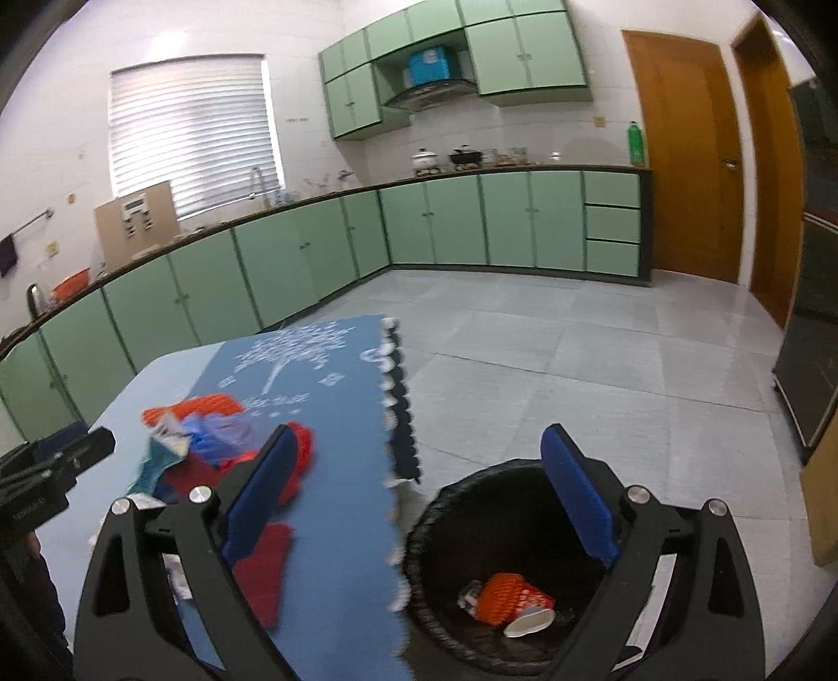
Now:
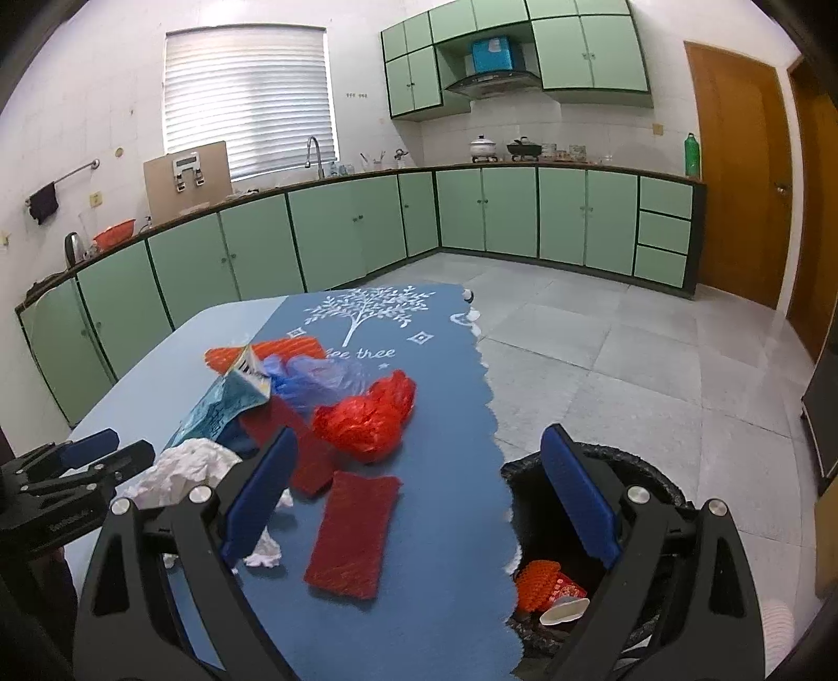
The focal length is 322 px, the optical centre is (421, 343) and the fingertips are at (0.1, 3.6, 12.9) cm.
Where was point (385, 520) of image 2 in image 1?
[279, 564]
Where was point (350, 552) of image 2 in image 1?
[251, 591]
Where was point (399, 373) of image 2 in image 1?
[291, 425]
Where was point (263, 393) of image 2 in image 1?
[178, 453]
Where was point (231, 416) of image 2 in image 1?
[159, 473]
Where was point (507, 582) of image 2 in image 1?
[393, 618]
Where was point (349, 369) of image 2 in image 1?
[249, 424]
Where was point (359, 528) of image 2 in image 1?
[258, 570]
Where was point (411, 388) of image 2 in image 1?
[307, 437]
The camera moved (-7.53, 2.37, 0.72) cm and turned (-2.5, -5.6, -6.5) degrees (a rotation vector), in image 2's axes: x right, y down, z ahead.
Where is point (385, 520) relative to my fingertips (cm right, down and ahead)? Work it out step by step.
Match in image 1: (279, 564)
Lens distortion: too large to triangulate
Depth ~ 17.5 cm
Right of the camera ~ -2.2 cm
Down from the camera ~ 10.9 cm
From the fingertips = (right, down, depth) - fingertips = (-2.2, 10.9, 17.5) - (0.1, 3.6, 12.9) = (-2.3, 7.3, 4.6) cm
Between the fingers? no
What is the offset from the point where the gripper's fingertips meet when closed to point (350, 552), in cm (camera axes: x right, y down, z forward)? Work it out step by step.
Match in image 1: (251, 591)
Lens distortion: too large to triangulate
Depth ~ 15.9 cm
Right of the camera ~ -4.2 cm
Down from the camera ~ 12.5 cm
From the fingertips = (right, down, depth) - fingertips = (-4.2, 12.5, 15.9) - (0.1, 3.6, 12.9) = (-4.3, 8.9, 3.0) cm
Between the fingers? no
